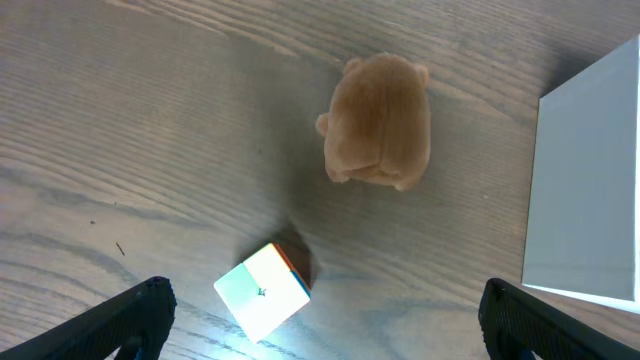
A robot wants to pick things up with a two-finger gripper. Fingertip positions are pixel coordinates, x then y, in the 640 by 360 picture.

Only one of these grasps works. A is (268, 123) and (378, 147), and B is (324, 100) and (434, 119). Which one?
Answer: B

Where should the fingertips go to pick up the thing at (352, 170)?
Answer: [[321, 113], [433, 122]]

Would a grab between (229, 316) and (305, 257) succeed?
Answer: Yes

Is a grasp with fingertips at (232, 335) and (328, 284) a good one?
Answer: Yes

